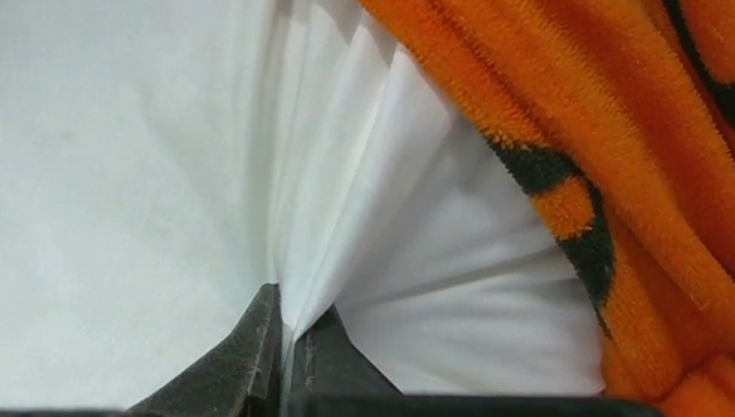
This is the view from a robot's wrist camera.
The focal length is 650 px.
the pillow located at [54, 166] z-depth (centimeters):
19.1
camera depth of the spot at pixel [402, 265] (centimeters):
15.7
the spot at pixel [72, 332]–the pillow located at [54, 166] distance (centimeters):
5.2
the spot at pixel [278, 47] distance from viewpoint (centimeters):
16.9
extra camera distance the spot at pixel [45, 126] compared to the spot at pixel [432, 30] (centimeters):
5.0
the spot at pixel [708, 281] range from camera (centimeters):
15.8
